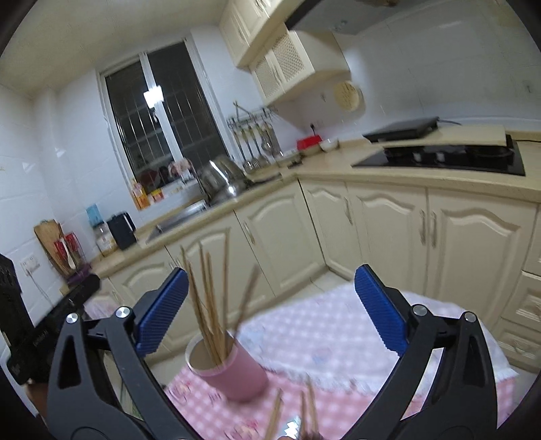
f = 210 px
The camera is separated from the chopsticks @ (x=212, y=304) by 25.7cm.
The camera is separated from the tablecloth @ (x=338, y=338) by 28.0cm.
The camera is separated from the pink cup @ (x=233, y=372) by 20.0cm.
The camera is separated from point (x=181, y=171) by 131.1cm.
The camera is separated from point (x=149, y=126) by 140.8cm.
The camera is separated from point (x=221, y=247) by 111.8cm.
